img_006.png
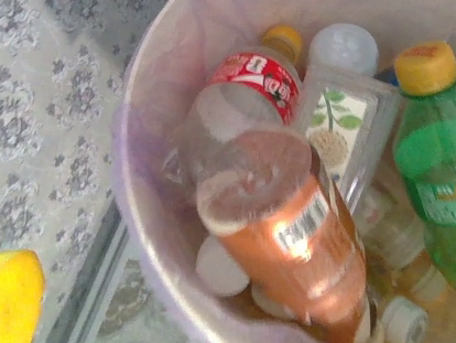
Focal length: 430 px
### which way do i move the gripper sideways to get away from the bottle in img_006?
left

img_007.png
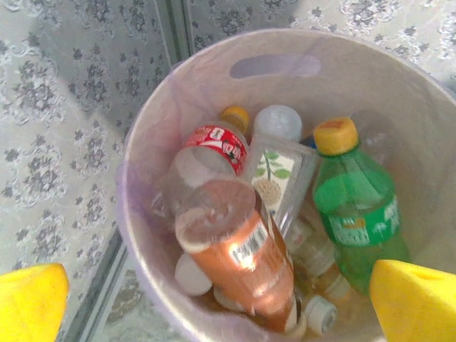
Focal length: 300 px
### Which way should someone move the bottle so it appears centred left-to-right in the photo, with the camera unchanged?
left

